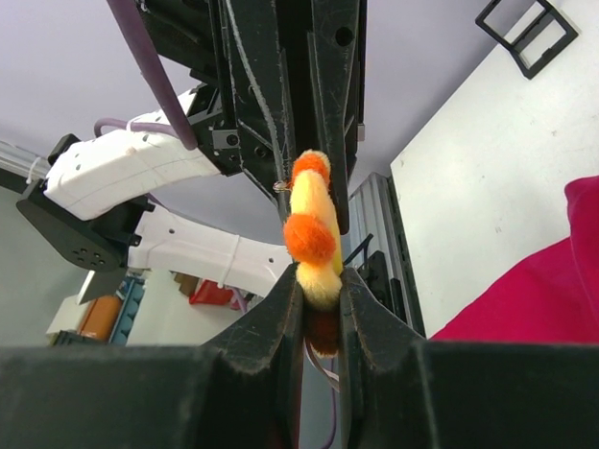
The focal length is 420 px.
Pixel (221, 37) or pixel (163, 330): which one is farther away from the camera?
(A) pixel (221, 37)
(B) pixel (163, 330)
(B) pixel (163, 330)
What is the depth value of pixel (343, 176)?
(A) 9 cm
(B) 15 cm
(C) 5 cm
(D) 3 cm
(B) 15 cm
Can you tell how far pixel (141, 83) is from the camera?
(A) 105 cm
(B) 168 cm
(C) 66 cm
(C) 66 cm
